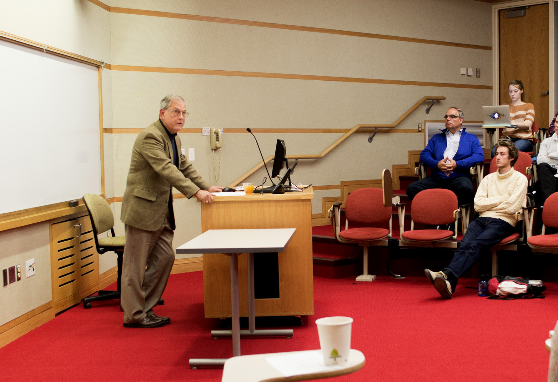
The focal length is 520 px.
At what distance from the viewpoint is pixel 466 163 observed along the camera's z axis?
546cm

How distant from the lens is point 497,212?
459 cm

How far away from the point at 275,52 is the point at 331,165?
1556 millimetres

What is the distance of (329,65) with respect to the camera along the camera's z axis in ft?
21.4

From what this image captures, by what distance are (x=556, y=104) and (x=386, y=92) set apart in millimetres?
2857

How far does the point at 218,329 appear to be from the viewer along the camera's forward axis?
11.9ft

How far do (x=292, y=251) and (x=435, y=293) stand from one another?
154cm

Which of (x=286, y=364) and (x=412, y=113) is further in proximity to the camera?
(x=412, y=113)

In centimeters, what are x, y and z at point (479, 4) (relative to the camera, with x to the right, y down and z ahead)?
(299, -279, 768)

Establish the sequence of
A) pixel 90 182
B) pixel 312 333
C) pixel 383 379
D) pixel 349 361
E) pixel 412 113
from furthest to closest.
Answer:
pixel 412 113 > pixel 90 182 > pixel 312 333 > pixel 383 379 > pixel 349 361

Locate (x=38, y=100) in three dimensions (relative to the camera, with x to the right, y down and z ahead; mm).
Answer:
(-1826, -685, 3945)

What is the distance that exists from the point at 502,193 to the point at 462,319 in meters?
1.52

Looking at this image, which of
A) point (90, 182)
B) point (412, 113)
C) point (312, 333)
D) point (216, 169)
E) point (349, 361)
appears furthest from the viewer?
point (412, 113)

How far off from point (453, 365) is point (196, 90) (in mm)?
3999

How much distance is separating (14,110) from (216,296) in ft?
6.31

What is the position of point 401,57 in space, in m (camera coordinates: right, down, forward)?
(1.67, -1.82, 7.03)

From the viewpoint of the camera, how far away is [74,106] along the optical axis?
4.51 m

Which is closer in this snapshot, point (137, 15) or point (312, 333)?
point (312, 333)

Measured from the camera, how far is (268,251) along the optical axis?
100 inches

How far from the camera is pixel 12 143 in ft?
11.9

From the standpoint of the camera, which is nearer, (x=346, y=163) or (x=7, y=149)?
(x=7, y=149)

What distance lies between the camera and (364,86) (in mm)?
6767

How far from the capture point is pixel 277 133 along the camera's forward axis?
618 cm
